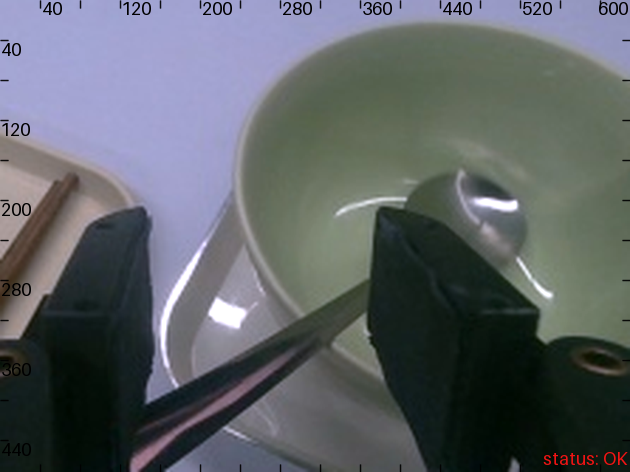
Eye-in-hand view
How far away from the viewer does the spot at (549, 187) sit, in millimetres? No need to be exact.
209 millimetres

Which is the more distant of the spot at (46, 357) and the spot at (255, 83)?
the spot at (255, 83)

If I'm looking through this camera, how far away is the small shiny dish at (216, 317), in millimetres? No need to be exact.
201 millimetres

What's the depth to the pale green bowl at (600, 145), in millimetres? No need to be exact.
194 millimetres

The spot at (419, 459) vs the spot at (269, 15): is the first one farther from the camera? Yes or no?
no

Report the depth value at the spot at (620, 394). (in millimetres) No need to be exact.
68 millimetres

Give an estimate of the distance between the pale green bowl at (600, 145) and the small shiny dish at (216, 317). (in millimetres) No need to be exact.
126 millimetres

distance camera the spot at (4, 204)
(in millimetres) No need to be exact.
213 millimetres

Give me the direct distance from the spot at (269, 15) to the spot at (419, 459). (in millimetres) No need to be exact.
204 millimetres

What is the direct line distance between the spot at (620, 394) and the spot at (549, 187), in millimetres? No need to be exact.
151 millimetres

